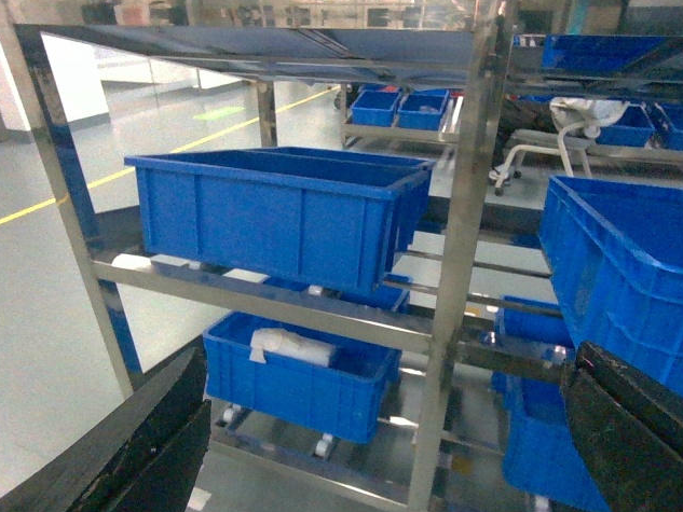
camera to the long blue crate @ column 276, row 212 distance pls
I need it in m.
approx. 0.682 metres
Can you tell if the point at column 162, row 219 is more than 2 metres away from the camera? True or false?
false
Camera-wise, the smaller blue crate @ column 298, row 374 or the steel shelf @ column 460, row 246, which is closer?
the steel shelf
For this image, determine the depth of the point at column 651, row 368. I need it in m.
approx. 0.388 metres
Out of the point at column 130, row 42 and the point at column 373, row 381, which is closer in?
the point at column 130, row 42
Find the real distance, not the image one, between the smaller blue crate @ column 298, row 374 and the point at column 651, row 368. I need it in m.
approx. 0.668 metres
